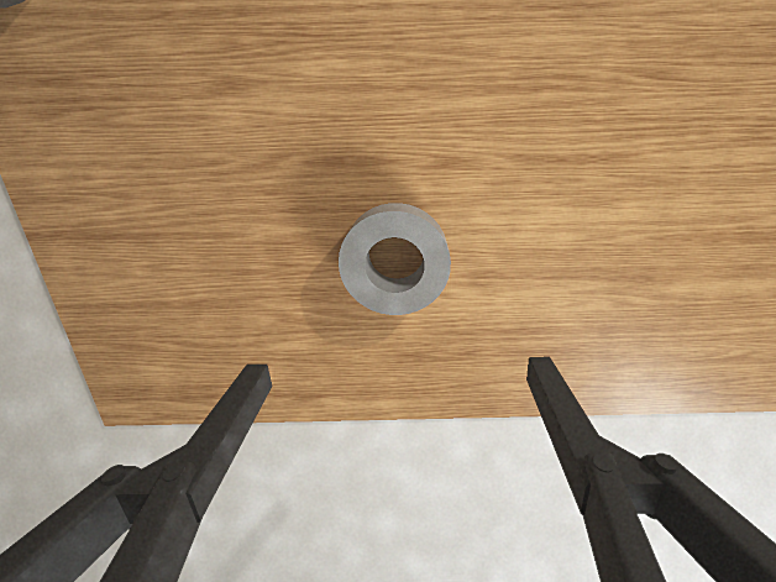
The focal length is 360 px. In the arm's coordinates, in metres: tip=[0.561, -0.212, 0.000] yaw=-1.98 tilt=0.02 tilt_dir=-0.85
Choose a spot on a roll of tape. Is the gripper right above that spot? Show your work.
Roll of tape: at (382, 286)
Spot straight below the gripper: (404, 275)
Gap right in the picture ≈ -0.012 m
Gap up in the picture ≈ 0.000 m
Picture right, in the arm's axes = (cos(yaw), sin(yaw)) = (cos(-1.98), sin(-1.98)) = (-0.398, -0.917)
Picture up, in the arm's axes = (-sin(yaw), cos(yaw)) = (0.917, -0.398)
Move = gap right × picture right + gap up × picture up = -0.012 × (-0.398, -0.917) + 0.000 × (0.917, -0.398) = (0.005, 0.011) m
Goal = tip + move = (0.561, -0.212) + (0.005, 0.011) = (0.566, -0.201) m
Length of the move = √(0.005² + 0.011²) = 0.012 m
Lined up (within 0.02 m)? 0.012 < 0.02, so yes
